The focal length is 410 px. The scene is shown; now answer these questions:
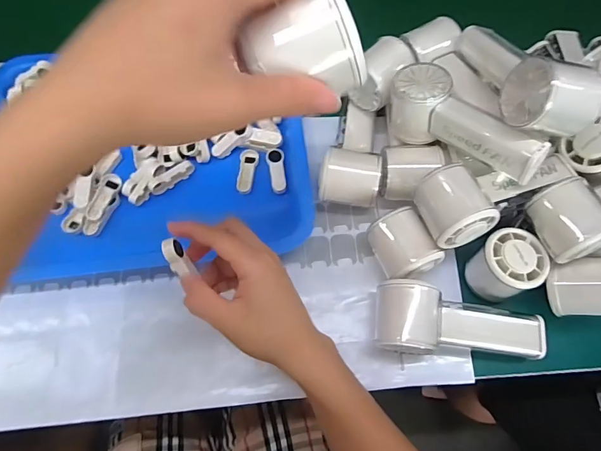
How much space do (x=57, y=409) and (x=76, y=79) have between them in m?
0.320

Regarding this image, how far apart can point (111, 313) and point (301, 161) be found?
238 millimetres

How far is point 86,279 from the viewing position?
413 millimetres

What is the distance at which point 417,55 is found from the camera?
1.357 feet

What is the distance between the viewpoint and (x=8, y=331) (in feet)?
1.288

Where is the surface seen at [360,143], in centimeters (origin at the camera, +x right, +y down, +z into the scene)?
(6.4, -8.7, 43.1)

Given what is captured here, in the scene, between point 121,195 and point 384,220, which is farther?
point 121,195

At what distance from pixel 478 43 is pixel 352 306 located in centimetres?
29.2

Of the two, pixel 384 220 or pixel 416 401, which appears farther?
pixel 416 401

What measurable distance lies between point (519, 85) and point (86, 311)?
1.432ft

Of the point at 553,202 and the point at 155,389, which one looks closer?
the point at 553,202

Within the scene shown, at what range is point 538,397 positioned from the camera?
57.8cm

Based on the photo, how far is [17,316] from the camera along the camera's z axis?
1.303 feet

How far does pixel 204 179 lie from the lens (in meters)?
0.450

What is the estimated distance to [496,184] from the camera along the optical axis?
366mm

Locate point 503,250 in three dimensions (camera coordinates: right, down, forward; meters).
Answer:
(0.183, 0.022, 0.361)

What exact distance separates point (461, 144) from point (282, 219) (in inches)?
7.36

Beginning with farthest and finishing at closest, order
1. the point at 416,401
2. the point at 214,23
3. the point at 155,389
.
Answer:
the point at 416,401 → the point at 155,389 → the point at 214,23

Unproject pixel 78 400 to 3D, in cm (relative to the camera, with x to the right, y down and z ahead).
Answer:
(-19.6, 15.5, 37.3)

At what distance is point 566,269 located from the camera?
14.30 inches

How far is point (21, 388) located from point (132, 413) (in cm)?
10.0

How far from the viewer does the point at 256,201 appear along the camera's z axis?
0.441 m

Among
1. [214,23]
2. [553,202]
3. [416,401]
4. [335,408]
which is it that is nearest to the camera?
[214,23]
